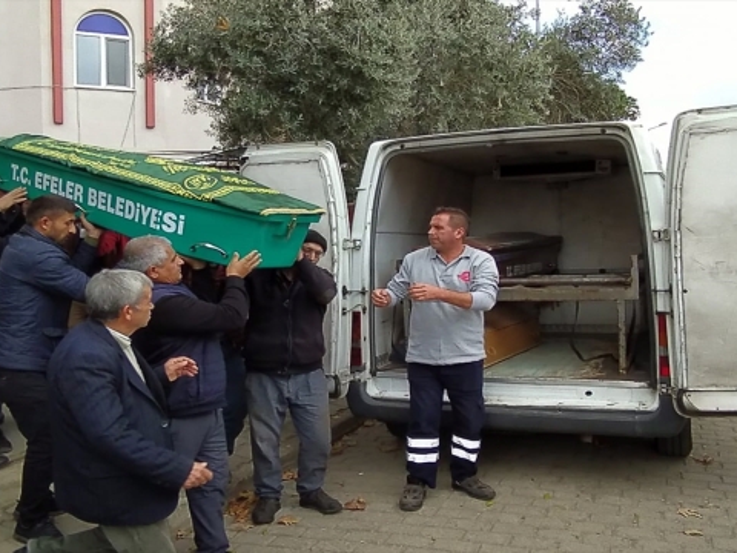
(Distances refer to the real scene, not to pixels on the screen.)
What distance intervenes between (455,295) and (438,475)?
1.39 metres

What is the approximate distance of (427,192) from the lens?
6614 millimetres

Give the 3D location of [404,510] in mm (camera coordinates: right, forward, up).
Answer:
(194, 4710, -1269)

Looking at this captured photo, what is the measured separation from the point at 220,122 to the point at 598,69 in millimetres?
9199

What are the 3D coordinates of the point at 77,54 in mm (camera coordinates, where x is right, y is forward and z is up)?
(-5423, 15874, 4139)

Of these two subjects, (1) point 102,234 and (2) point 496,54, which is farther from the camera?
(2) point 496,54

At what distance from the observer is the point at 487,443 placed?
6.14 metres

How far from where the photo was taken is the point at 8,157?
4328 millimetres

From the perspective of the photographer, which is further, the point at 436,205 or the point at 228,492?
the point at 436,205

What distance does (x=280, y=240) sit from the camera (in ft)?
13.4

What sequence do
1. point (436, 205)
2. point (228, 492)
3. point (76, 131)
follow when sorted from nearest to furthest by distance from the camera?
1. point (228, 492)
2. point (436, 205)
3. point (76, 131)

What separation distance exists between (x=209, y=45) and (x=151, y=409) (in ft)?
16.7

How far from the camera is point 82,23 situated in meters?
15.9

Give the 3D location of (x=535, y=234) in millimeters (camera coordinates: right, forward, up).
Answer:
(1472, 7768, 374)

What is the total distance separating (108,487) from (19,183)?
2112 millimetres

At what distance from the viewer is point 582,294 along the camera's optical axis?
561 centimetres

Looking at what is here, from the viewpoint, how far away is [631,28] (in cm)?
1552

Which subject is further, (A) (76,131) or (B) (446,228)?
(A) (76,131)

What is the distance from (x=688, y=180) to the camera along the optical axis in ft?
14.7

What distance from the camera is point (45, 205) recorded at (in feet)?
12.3

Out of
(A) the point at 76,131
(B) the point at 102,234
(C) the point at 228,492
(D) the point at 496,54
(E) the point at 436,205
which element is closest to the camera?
(B) the point at 102,234

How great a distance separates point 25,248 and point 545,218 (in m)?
5.29

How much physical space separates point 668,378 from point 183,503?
2650 mm
